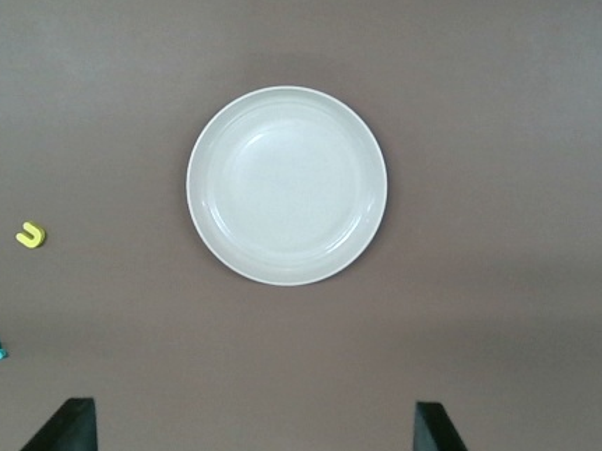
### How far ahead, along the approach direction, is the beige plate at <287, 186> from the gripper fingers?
397 millimeters along the approach axis.

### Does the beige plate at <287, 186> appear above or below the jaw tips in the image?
In the image, the beige plate at <287, 186> is above the jaw tips.

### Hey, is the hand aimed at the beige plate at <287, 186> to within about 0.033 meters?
No.

